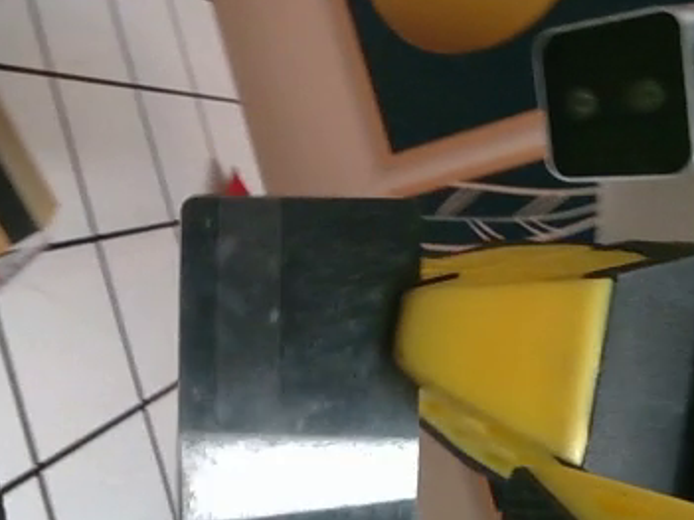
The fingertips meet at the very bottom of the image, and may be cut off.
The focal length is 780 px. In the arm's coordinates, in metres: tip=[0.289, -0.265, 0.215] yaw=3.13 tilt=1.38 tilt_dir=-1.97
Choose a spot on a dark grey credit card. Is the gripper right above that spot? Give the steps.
Dark grey credit card: at (293, 428)
Spot straight below the gripper: left of the picture
Gap right in the picture ≈ 0.038 m
Gap up in the picture ≈ 0.026 m
Picture right, in the arm's axes = (cos(yaw), sin(yaw)) = (cos(3.13), sin(3.13)) = (-1.000, 0.012)
Picture up, in the arm's axes = (-sin(yaw), cos(yaw)) = (-0.012, -1.000)
Move = gap right × picture right + gap up × picture up = 0.038 × (-1.000, 0.012) + 0.026 × (-0.012, -1.000) = (-0.038, -0.026) m
New position = tip + move = (0.289, -0.265) + (-0.038, -0.026) = (0.251, -0.291) m
Length of the move = √((-0.038)² + (-0.026)²) = 0.046 m
Lined up (within 0.02 m)? 0.046 ≥ 0.02, so no
